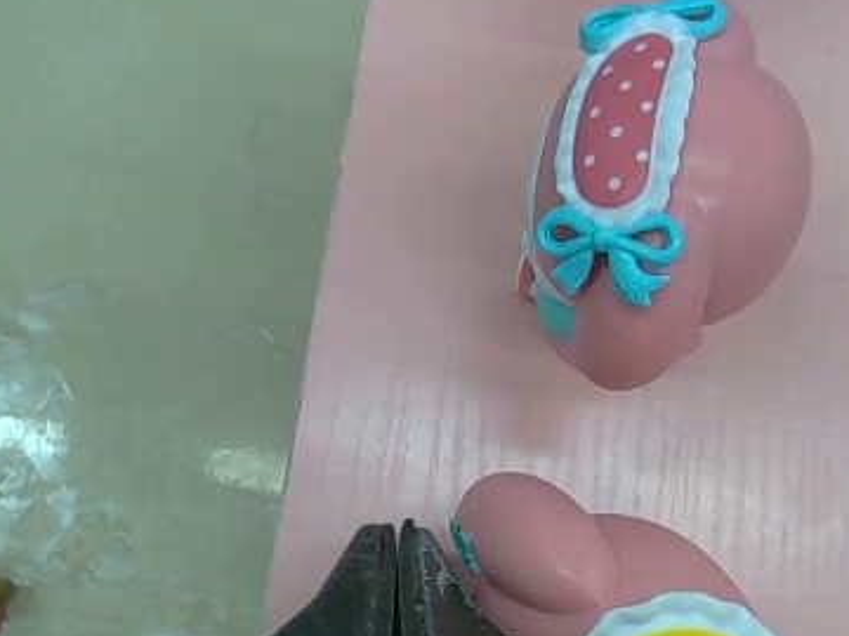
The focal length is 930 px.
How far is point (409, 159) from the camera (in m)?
0.171
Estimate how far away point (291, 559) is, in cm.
15.7
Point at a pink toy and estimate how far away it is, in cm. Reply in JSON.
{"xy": [673, 170], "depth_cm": 11.4}
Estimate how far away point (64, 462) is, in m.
0.503
